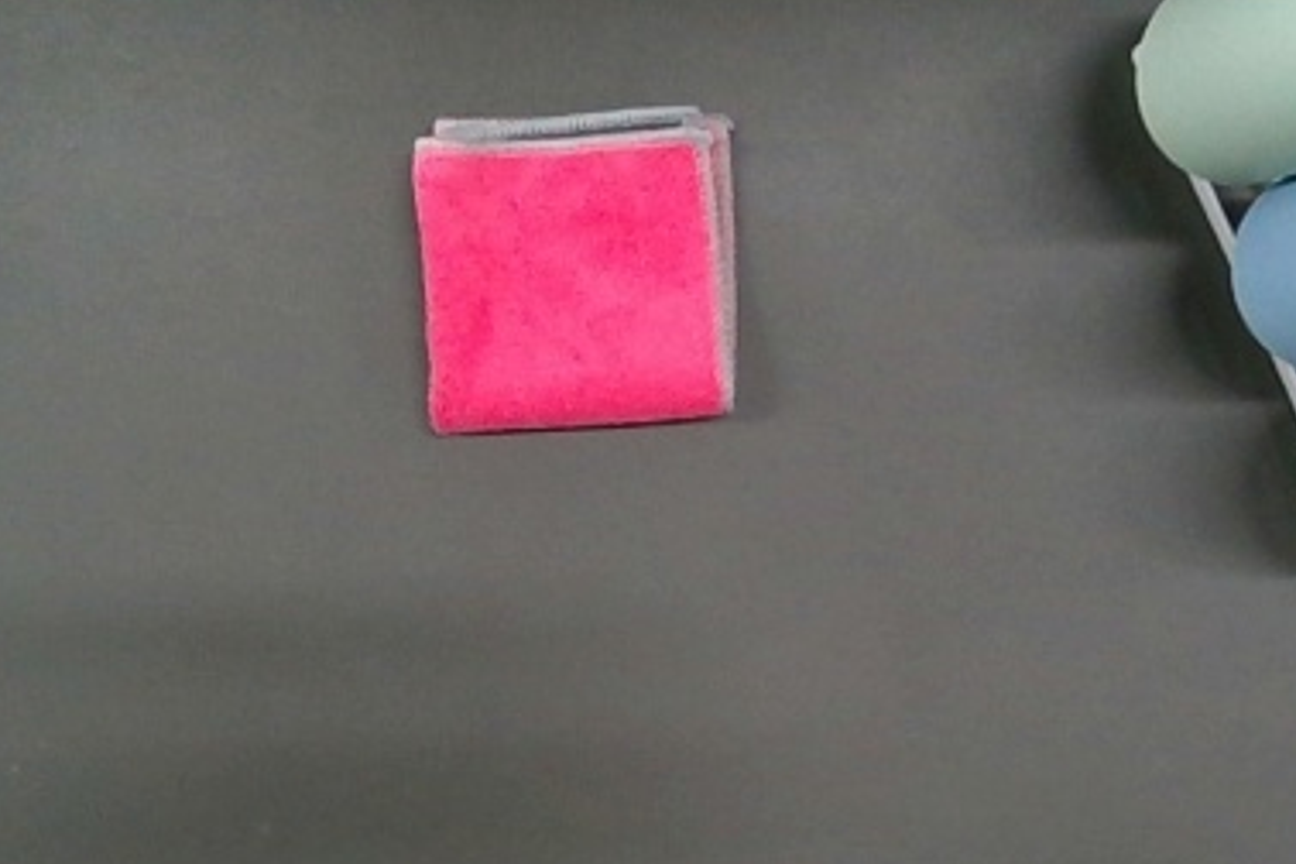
What is the distance between the camera and the pink cloth at x=574, y=238 (inches)?
roughly 20.2 inches
How wide should I open the fingers to get around the pink cloth at x=574, y=238 (inches)?
roughly 4.7 inches
